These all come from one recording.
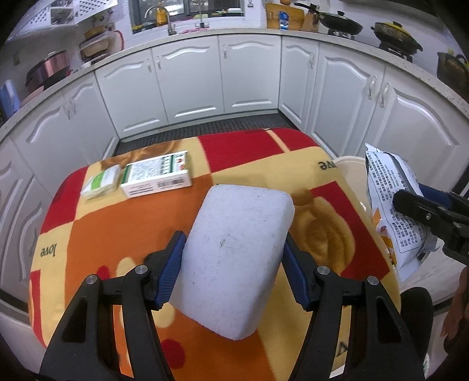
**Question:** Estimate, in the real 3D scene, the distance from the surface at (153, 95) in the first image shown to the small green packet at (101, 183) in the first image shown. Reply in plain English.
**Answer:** Around 1169 mm.

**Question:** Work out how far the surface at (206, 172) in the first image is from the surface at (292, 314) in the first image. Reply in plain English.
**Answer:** roughly 217 mm

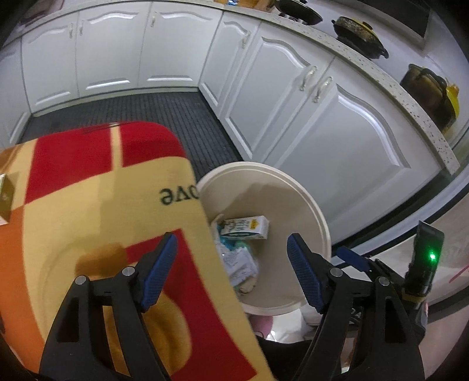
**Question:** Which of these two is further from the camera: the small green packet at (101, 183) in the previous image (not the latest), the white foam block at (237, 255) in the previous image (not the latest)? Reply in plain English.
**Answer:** That's the small green packet.

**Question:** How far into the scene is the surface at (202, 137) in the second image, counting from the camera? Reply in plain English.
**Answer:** 994 mm from the camera.

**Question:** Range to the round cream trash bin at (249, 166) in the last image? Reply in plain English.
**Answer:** It's about 333 mm away.

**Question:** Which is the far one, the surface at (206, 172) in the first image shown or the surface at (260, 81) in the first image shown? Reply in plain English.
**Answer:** The surface at (260, 81) in the first image shown is further away.

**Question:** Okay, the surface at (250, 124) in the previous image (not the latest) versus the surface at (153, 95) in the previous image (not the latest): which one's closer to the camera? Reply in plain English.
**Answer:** the surface at (153, 95) in the previous image (not the latest)

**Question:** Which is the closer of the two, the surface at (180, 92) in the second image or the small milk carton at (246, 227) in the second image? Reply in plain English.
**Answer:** That's the small milk carton at (246, 227) in the second image.

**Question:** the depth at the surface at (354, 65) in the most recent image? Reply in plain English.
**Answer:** The camera is 324 mm from the surface at (354, 65) in the most recent image.

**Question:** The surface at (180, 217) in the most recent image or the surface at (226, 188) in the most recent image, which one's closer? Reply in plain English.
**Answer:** The closer one is the surface at (180, 217) in the most recent image.

